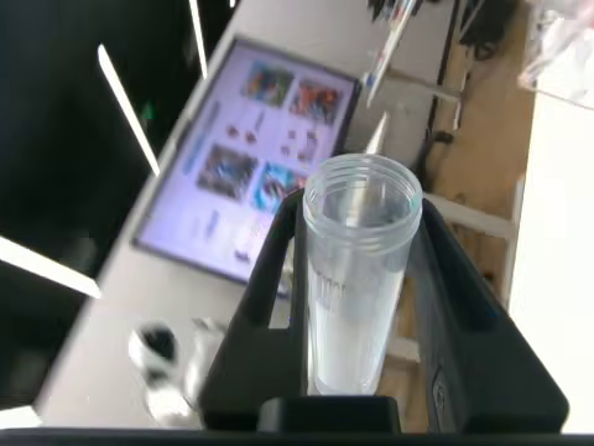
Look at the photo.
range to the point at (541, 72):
25.9 centimetres.
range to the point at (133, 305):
300.8 centimetres.
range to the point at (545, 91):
26.6 centimetres.
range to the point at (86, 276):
420.2 centimetres.
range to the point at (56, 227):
376.0 centimetres.
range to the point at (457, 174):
265.0 centimetres.
